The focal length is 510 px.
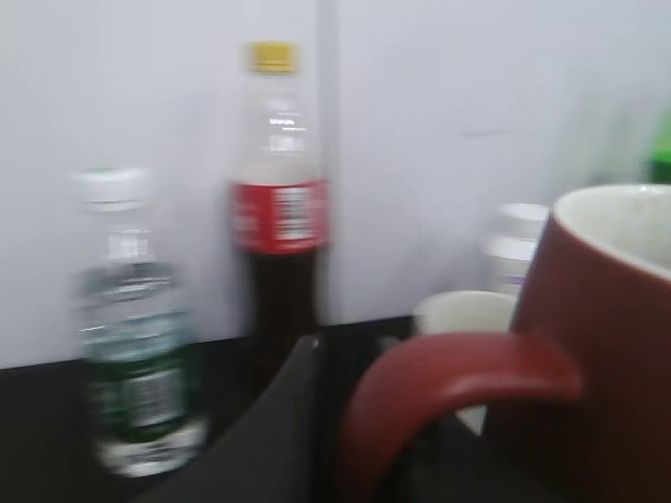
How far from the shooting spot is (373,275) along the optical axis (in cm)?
45.8

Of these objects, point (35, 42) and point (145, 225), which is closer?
point (35, 42)

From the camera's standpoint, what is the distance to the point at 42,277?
382 millimetres

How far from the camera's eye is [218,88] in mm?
376

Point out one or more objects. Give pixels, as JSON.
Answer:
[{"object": "clear water bottle", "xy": [137, 326]}]

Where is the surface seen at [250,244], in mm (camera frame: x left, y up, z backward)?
(55, -7, -331)

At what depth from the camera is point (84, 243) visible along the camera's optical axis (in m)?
0.383

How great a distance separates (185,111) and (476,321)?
24.9 centimetres

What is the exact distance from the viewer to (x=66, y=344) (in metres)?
0.401

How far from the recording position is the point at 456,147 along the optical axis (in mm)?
445

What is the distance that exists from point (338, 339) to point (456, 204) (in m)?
0.159

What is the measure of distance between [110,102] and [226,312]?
0.184 m

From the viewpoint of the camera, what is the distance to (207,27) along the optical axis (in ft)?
1.185

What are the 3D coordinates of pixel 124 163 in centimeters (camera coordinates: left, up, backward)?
(15.2, 5.0, -37.4)

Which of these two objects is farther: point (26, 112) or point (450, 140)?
point (450, 140)

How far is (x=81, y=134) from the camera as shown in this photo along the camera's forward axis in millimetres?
360

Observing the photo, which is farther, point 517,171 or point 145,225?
point 517,171
